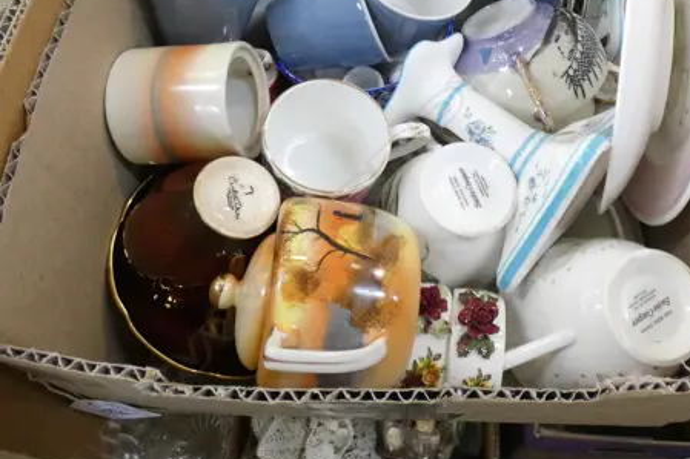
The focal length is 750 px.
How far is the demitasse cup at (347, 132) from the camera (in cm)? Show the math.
Endpoints: (262, 140), (432, 140)
True span ≈ 11.9 cm
Span in pixels = 432 − 262 = 170 px
Distance = focal length × true span ÷ span in pixels = 750 × 11.9 ÷ 170 = 52.5 cm
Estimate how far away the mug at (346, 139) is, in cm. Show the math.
Endpoints: (261, 139), (432, 139)
True span ≈ 12.0 cm
Span in pixels = 432 − 261 = 171 px
Distance = focal length × true span ÷ span in pixels = 750 × 12.0 ÷ 171 = 52.6 cm
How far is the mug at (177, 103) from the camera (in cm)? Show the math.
Endpoints: (104, 102), (270, 102)
True span ≈ 11.0 cm
Span in pixels = 270 − 104 = 166 px
Distance = focal length × true span ÷ span in pixels = 750 × 11.0 ÷ 166 = 49.7 cm
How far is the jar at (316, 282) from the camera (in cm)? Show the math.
Endpoints: (210, 292), (420, 292)
True span ≈ 11.7 cm
Span in pixels = 420 − 210 = 210 px
Distance = focal length × true span ÷ span in pixels = 750 × 11.7 ÷ 210 = 41.8 cm
